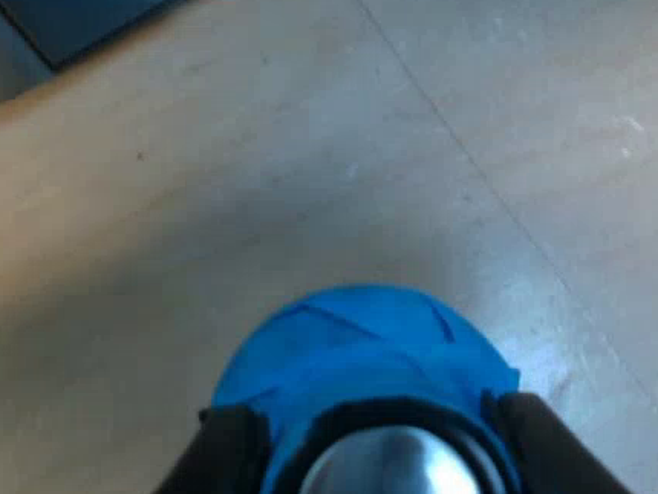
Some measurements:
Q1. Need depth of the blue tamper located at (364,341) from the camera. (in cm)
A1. 14 cm.

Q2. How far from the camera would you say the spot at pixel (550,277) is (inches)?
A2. 6 in.

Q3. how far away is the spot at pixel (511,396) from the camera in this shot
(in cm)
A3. 12 cm.

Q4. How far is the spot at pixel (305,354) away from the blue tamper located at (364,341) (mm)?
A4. 9 mm.

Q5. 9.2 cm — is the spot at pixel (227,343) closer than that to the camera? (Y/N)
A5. N.

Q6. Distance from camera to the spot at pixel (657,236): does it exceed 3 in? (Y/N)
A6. Y.

